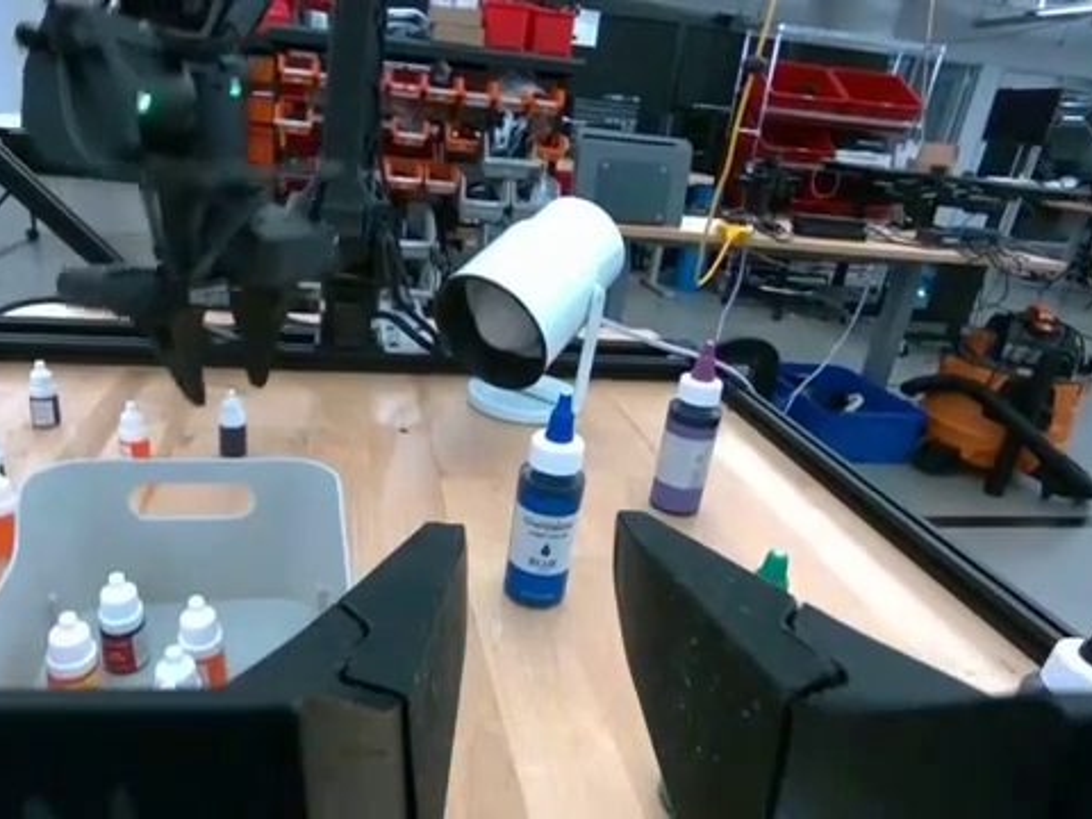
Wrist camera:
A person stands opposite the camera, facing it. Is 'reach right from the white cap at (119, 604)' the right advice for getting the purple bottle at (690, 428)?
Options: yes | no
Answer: no
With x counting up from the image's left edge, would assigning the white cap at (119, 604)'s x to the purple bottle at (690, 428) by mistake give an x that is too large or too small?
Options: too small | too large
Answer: too small
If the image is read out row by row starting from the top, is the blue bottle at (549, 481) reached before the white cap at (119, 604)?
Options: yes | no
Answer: yes
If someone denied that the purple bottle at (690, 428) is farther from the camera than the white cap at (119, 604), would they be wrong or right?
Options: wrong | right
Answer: wrong
